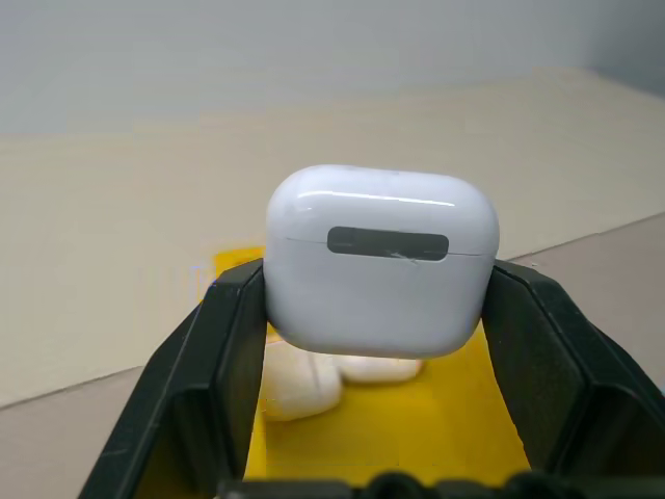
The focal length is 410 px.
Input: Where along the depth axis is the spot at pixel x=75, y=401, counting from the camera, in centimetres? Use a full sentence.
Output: Looking through the camera, the spot at pixel x=75, y=401 is about 21.5 centimetres away.
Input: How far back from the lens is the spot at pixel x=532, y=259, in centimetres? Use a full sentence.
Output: Along the camera's viewing axis, the spot at pixel x=532, y=259 is 34.6 centimetres out.
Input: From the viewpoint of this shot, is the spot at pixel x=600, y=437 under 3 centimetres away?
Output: No
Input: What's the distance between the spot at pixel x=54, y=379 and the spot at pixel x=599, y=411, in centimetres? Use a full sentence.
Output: Going straight from the spot at pixel x=54, y=379 to the spot at pixel x=599, y=411 covers 26.1 centimetres.
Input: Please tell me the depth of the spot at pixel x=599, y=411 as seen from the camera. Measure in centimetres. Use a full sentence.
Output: Along the camera's viewing axis, the spot at pixel x=599, y=411 is 6.1 centimetres out.
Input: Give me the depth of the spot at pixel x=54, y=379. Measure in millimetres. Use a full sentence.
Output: The spot at pixel x=54, y=379 sits 225 millimetres from the camera.
